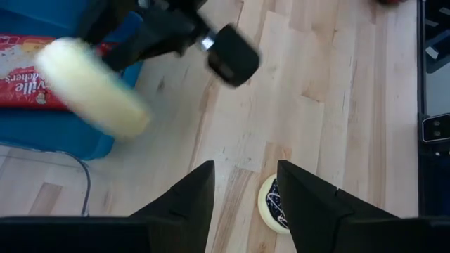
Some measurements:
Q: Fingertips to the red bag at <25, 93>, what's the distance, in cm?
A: I'd put it at 30.0 cm.
